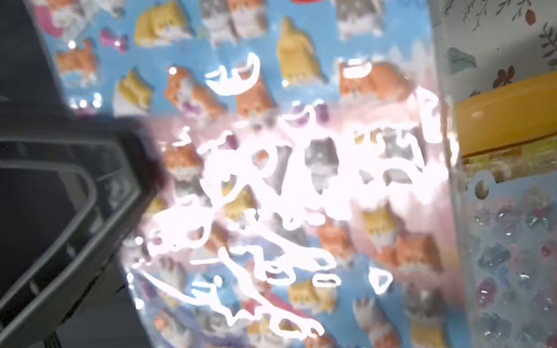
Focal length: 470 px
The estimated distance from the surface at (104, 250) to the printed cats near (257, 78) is seven centimetres.
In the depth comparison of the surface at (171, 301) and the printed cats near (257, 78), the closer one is the printed cats near (257, 78).
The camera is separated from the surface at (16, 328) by fourteen centimetres.
